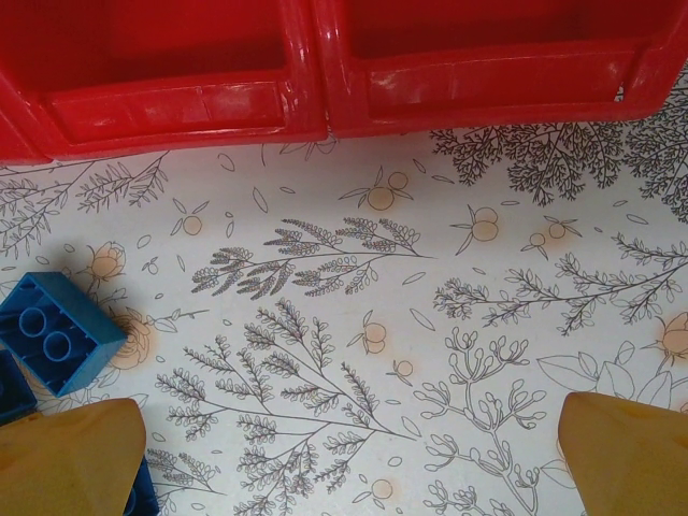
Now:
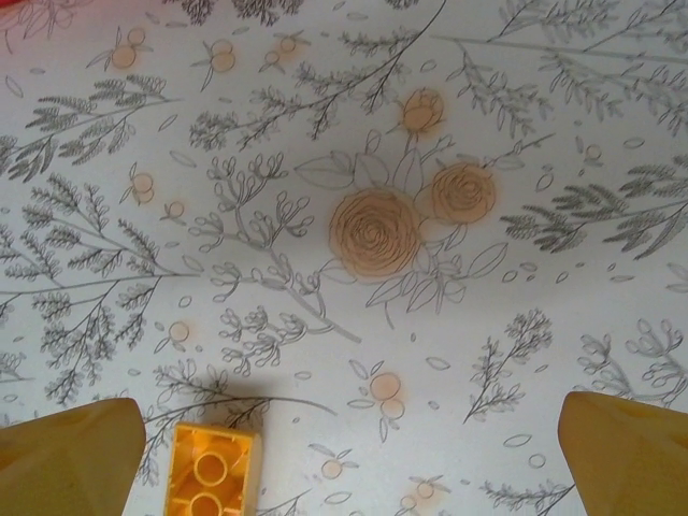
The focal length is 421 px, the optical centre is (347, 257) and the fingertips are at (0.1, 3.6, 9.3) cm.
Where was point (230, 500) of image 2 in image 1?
out of view
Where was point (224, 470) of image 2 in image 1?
out of view
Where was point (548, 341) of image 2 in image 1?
out of view
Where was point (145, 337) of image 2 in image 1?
[346, 484]
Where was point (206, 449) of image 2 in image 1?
out of view
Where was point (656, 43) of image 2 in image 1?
out of view
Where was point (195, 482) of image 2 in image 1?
out of view
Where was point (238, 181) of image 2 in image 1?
[475, 356]
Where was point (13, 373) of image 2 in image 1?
[205, 483]
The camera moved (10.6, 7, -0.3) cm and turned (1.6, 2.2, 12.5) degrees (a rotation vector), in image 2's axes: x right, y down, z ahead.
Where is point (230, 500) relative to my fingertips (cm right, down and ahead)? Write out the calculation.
Match in image 1: out of view, so can't triangulate
Depth by eye ≈ 16.7 cm
Right of the camera = (x − centre x) × depth / focal length = (230 − 347) × 16.7 / 421 = -4.6 cm
Down from the camera = (y − centre y) × depth / focal length = (500 − 257) × 16.7 / 421 = 9.6 cm
Offset = (right, down, depth) − fingertips = (-4.6, 9.6, 16.7) − (0.1, 3.6, 9.3) = (-4.7, 6.0, 7.4) cm
Between the fingers? no
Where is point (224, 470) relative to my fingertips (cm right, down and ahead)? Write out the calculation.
Match in image 1: out of view, so can't triangulate
Depth by eye ≈ 16.1 cm
Right of the camera = (x − centre x) × depth / focal length = (224 − 347) × 16.1 / 421 = -4.7 cm
Down from the camera = (y − centre y) × depth / focal length = (470 − 257) × 16.1 / 421 = 8.1 cm
Offset = (right, down, depth) − fingertips = (-4.7, 8.1, 16.1) − (0.1, 3.6, 9.3) = (-4.8, 4.5, 6.8) cm
Between the fingers? no
